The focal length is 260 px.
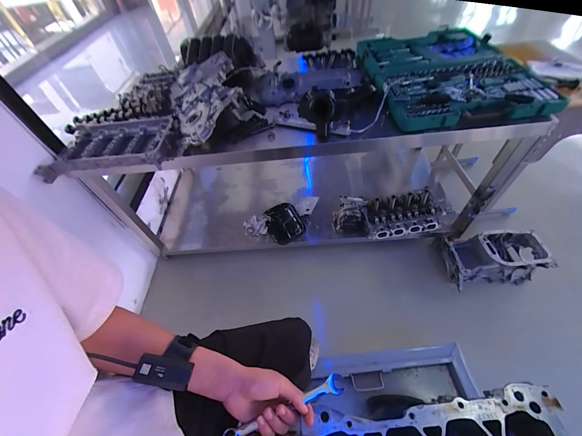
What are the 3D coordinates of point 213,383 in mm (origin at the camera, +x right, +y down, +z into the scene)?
(-112, 238, 372)

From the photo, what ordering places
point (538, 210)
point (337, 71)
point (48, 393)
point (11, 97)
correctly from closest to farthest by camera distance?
point (48, 393)
point (11, 97)
point (337, 71)
point (538, 210)

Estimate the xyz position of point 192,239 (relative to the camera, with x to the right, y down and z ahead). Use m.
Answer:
(-0.603, 0.135, 1.589)

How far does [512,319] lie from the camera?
51.23 inches

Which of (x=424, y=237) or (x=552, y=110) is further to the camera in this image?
(x=424, y=237)

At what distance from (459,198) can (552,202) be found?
1.481 feet

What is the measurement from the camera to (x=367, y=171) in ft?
5.909

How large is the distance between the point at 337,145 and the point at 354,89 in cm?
25.0

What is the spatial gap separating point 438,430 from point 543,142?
1261 millimetres

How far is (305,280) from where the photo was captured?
1.732 metres

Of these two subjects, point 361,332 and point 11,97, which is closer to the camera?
point 11,97

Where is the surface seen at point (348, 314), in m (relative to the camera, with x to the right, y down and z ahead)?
(0.364, 0.616, 1.645)

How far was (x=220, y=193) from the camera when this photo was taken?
179.8cm

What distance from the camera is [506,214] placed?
147.6cm

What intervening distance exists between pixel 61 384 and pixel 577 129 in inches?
65.72

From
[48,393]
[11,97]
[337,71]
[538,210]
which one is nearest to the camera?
[48,393]

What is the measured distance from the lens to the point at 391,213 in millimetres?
1379

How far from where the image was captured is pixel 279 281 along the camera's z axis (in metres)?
1.759

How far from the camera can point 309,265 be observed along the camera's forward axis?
1713 mm

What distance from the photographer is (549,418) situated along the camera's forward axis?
1.239ft

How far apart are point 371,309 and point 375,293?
0.103m

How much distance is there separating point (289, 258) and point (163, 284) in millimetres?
840

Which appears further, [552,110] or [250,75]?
[250,75]
